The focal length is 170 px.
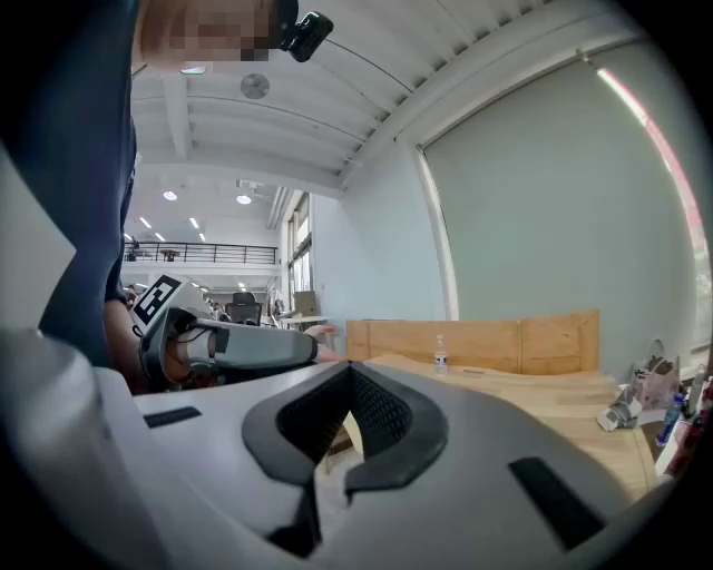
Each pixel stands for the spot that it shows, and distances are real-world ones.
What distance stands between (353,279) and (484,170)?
1645 millimetres

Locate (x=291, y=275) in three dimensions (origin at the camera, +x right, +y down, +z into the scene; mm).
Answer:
(-2322, -253, 5869)

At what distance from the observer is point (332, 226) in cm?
253.8

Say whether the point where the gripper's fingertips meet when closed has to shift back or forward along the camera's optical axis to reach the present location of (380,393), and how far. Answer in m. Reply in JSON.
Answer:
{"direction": "back", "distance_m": 0.031}

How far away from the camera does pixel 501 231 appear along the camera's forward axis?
33.88 inches

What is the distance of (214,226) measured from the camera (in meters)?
5.533

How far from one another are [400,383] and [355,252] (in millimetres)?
1943

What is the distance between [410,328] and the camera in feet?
4.031

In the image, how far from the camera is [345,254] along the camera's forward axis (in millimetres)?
2168

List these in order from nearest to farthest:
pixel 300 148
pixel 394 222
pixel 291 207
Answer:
1. pixel 394 222
2. pixel 300 148
3. pixel 291 207

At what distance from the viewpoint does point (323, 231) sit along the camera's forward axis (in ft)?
9.207

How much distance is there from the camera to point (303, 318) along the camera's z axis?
7.912 feet

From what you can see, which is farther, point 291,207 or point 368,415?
point 291,207

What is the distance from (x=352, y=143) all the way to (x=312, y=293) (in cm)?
237.3

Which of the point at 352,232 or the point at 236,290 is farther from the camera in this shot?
the point at 236,290

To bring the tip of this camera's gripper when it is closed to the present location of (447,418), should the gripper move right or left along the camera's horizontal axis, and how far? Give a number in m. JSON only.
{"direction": "right", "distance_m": 0.042}

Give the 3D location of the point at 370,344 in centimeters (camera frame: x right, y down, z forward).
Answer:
(14.7, 61.3, 160.0)

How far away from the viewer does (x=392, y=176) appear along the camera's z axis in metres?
1.457

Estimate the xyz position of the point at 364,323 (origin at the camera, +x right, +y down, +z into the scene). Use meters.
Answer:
(0.096, 0.420, 1.696)

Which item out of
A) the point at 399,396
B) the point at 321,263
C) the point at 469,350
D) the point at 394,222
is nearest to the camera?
the point at 399,396

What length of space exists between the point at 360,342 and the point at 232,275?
6.546 meters

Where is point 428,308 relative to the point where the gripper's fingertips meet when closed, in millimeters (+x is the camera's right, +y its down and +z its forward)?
(537, 140, 1055)

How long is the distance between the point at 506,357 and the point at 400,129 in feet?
6.644

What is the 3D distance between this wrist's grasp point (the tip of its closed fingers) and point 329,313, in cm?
250.6

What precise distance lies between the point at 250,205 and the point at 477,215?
774.4 cm

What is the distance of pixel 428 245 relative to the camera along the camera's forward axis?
1.170 meters

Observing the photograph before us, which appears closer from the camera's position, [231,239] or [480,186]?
[480,186]
